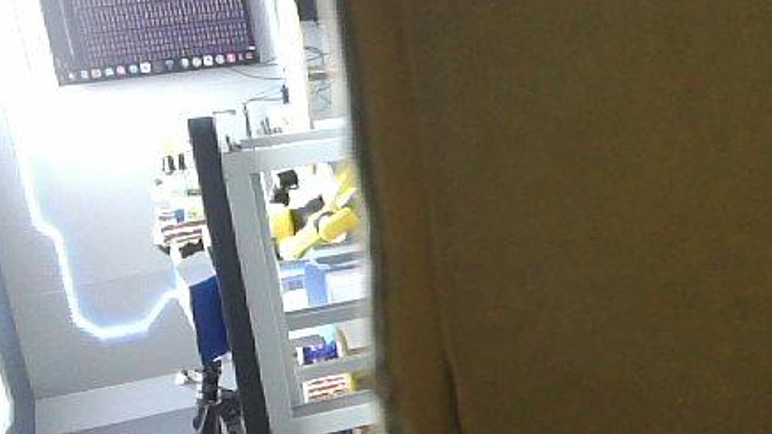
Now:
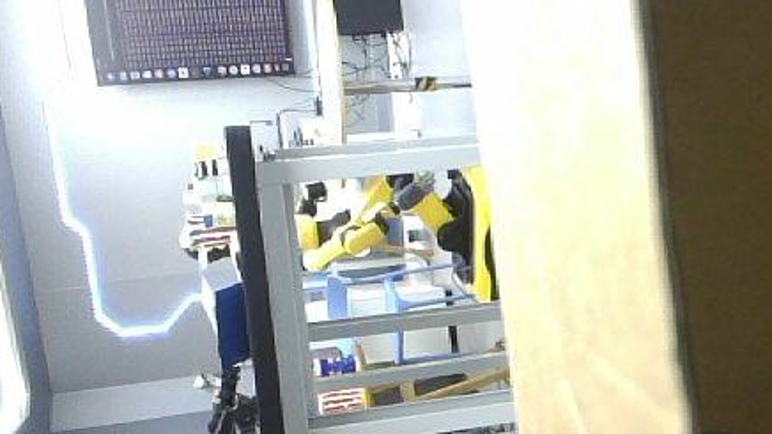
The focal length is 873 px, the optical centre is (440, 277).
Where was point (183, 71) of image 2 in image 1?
[145, 66]
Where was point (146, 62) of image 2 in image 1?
[106, 59]
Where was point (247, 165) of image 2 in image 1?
[212, 156]
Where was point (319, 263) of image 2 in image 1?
[295, 251]
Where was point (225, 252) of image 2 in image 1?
[199, 246]
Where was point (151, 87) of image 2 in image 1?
[113, 84]
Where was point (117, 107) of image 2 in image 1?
[80, 105]
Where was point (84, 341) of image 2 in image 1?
[63, 345]
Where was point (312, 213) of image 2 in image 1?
[285, 201]
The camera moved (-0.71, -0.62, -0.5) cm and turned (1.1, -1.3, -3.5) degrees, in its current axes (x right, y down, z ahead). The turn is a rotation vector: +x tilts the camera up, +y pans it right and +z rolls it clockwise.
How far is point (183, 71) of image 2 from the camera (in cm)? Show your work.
Same point in image 1: (145, 66)
Lens distortion: small
Corrected for the turn = (145, 66) rotated by (-1.1, 1.3, 3.5) degrees = (181, 68)
Parallax in y = 68 − 71 = -3 px, too small to triangulate
Depth ≈ 500.5 cm
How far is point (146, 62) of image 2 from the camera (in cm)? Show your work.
Same point in image 1: (106, 59)
Lens distortion: small
Corrected for the turn = (106, 59) rotated by (-1.1, 1.3, 3.5) degrees = (143, 59)
Parallax in x = 143 − 146 = -3 px, too small to triangulate
Depth ≈ 496.8 cm
